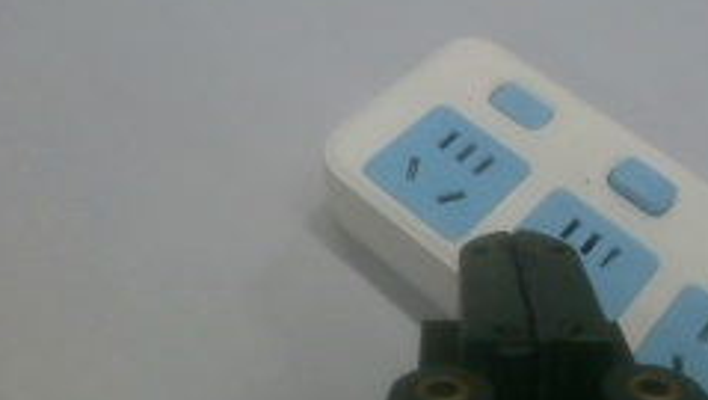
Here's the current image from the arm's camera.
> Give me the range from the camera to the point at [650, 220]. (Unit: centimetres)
16.4
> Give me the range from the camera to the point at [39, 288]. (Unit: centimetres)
19.4
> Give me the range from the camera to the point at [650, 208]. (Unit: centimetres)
16.4
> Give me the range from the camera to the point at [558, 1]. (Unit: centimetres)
25.8
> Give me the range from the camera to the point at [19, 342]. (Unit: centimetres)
18.5
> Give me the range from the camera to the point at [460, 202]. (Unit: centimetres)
16.9
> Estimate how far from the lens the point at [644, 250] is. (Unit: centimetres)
15.8
